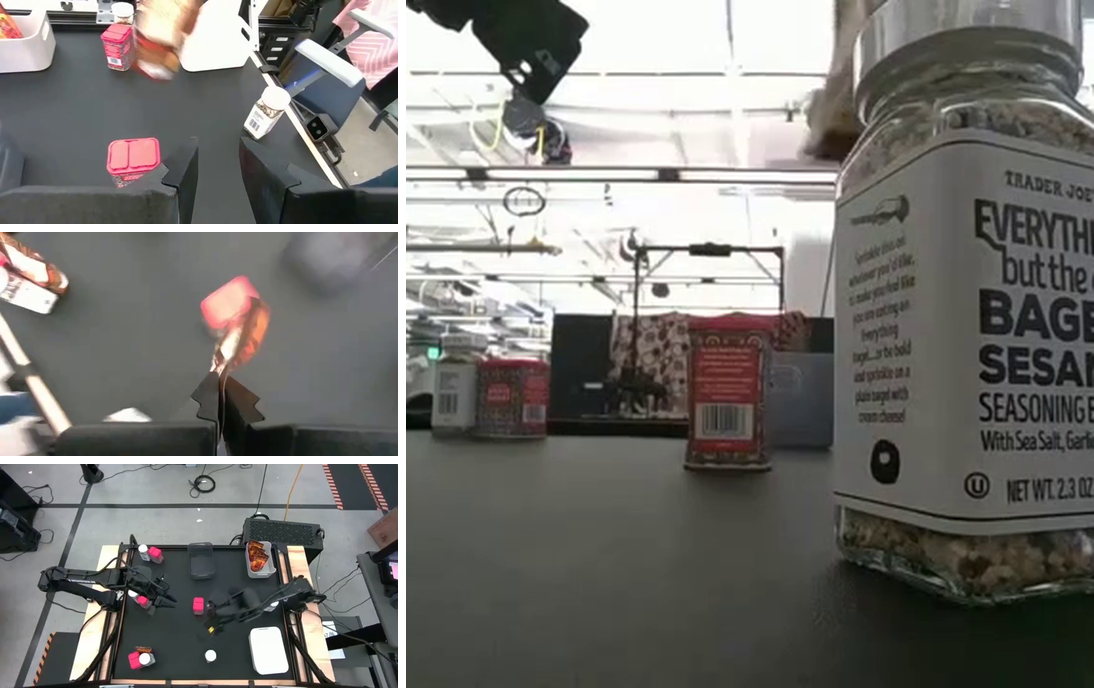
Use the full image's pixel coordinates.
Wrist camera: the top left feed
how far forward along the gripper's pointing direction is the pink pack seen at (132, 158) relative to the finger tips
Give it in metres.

0.128 m or so.

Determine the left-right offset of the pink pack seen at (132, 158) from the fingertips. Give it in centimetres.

9.9 cm to the left to line up with the pink pack seen at (132, 158).

